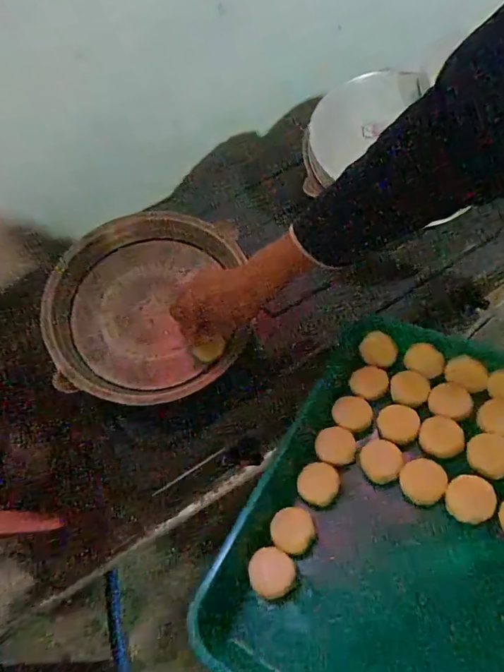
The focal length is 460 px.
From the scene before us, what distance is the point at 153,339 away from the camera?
0.573m

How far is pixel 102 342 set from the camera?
0.563 m

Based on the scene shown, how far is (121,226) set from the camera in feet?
2.047

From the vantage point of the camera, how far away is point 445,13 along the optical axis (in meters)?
0.966

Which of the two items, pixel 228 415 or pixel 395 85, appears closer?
pixel 228 415

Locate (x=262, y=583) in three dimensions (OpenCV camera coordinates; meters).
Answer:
(0.008, 0.204, 0.378)

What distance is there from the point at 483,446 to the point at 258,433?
0.258 m

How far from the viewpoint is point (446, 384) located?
45.8cm

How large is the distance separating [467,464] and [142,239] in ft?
1.544

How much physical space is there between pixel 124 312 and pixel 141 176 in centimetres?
41.4

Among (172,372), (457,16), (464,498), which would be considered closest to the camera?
(464,498)

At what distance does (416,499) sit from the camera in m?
0.402

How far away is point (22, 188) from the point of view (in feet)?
2.669

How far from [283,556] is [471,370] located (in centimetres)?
25.0

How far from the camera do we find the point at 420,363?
1.554ft

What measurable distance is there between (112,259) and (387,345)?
1.197 ft

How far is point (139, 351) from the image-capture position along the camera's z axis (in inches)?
22.28

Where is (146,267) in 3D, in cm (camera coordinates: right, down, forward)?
(-13.9, -9.1, 60.4)

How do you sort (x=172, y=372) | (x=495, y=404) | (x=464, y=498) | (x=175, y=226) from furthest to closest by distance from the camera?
(x=175, y=226), (x=172, y=372), (x=495, y=404), (x=464, y=498)

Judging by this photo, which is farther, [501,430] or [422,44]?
[422,44]

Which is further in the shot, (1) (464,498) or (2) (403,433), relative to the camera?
(2) (403,433)

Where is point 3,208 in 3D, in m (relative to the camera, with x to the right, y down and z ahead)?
(-0.451, -0.232, 0.832)

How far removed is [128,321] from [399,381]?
0.330 metres
